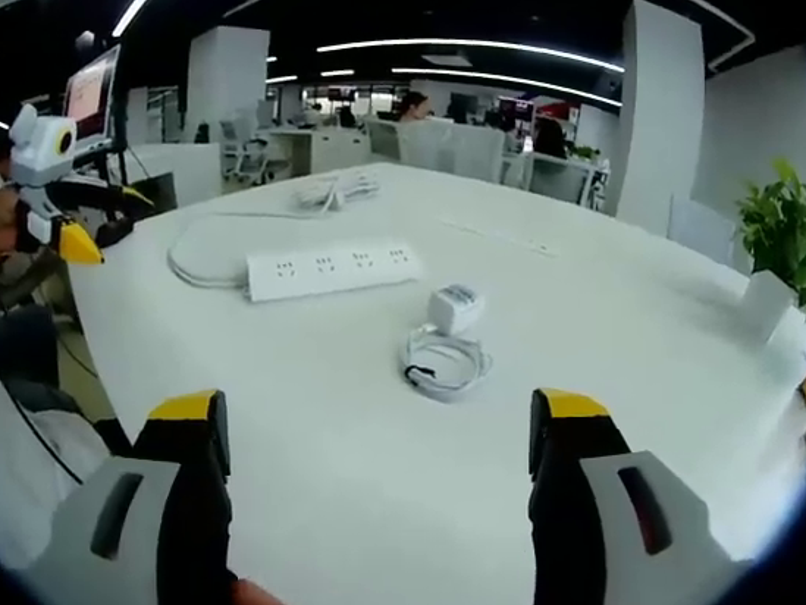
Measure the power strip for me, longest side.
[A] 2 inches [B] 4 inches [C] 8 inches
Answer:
C
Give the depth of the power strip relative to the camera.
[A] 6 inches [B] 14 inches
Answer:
B
